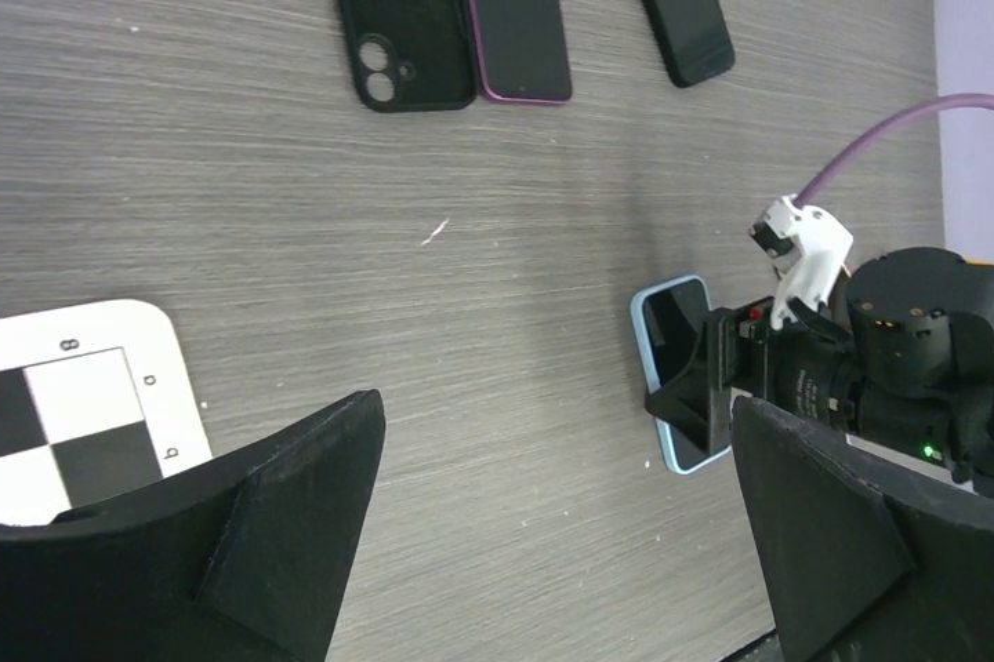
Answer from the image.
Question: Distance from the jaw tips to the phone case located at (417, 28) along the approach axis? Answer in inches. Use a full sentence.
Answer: The forward offset of the phone case located at (417, 28) from the gripper's fingertips along the gripper's pointing direction is 11.5in.

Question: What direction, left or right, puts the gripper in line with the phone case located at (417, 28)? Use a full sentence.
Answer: With respect to the fingers, the phone case located at (417, 28) is located on the left.

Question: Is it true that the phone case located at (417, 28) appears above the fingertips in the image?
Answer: Yes.

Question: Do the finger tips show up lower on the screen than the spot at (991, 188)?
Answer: Yes.

